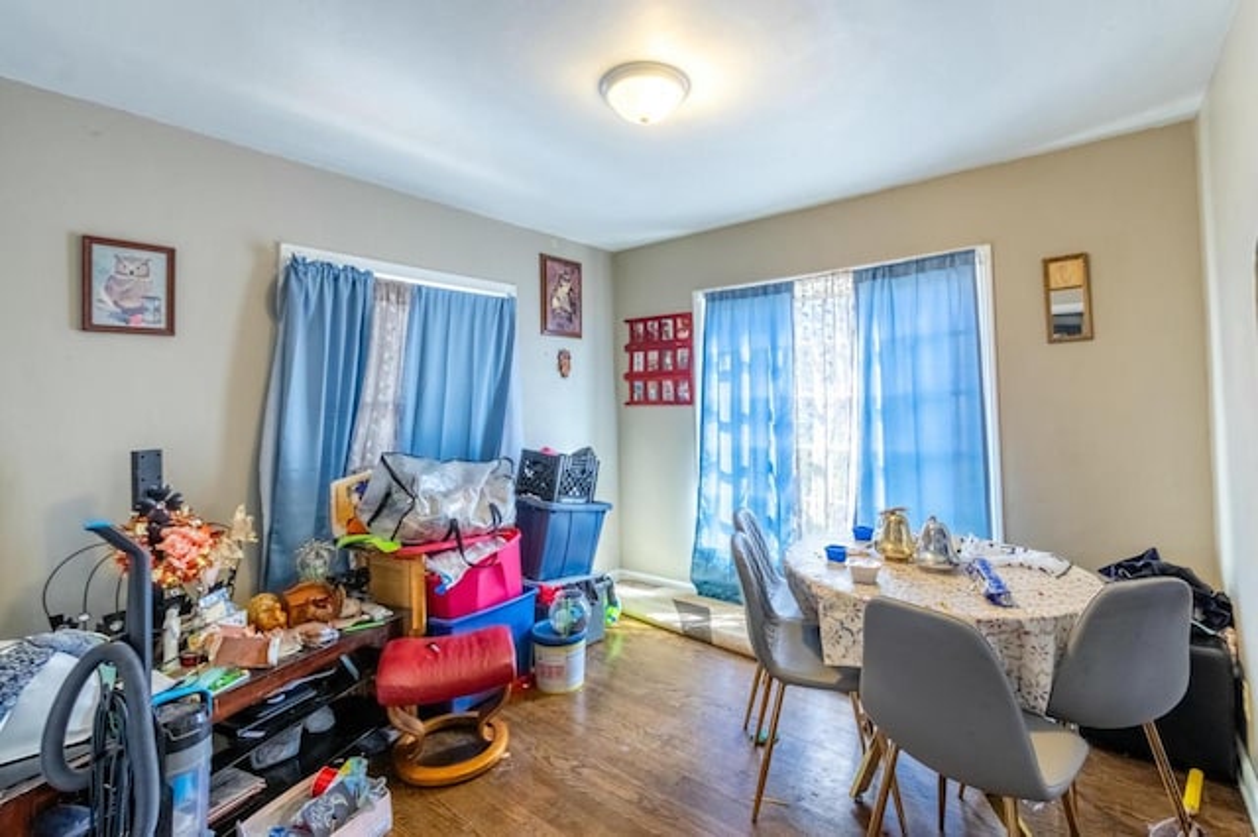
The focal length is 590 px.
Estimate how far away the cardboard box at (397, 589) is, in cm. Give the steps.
Opposite edges: (404, 554), (405, 636)
Actual size ≈ 33.7 cm
Apparent size = sqrt((405 - 404)^2 + (636 - 554)^2) = 82 px
Distance from the camera = focal length * actual size / apparent size = 590 * 33.7 / 82 = 242.5 cm
